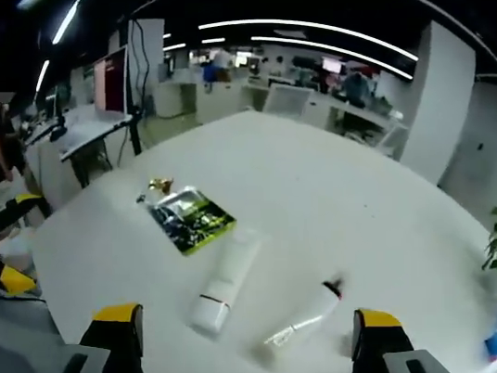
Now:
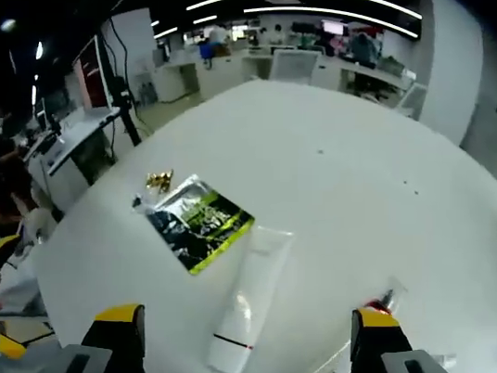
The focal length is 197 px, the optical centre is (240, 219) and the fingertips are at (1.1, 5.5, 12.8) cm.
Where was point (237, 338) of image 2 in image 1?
[219, 298]
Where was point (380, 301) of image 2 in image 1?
[331, 283]
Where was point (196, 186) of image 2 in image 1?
[192, 193]
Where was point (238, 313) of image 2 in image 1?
[220, 281]
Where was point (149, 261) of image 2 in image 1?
[147, 244]
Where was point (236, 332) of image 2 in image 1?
[219, 294]
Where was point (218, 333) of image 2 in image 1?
[204, 294]
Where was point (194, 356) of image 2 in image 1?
[180, 319]
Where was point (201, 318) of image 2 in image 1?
[188, 289]
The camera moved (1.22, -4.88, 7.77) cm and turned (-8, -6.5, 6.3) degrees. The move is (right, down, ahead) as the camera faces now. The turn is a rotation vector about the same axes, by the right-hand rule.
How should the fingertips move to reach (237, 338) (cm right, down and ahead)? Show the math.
In image 1: (219, 298)
Lens distortion: too large to triangulate
Depth by eye ≈ 16.6 cm
Right of the camera ≈ -0.2 cm
Down from the camera ≈ 11.6 cm
Offset = (right, down, depth) − fingertips = (-0.2, 11.6, 16.6) − (1.1, 5.5, 12.8) = (-1.3, 6.1, 3.8) cm
Is that point where the fingertips would close? no
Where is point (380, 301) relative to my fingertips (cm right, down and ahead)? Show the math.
In image 1: (331, 283)
Lens distortion: too large to triangulate
Depth by eye ≈ 16.2 cm
Right of the camera ≈ 15.5 cm
Down from the camera ≈ 9.0 cm
Offset = (right, down, depth) − fingertips = (15.5, 9.0, 16.2) − (1.1, 5.5, 12.8) = (14.4, 3.5, 3.4) cm
Is that point where the fingertips would close? no
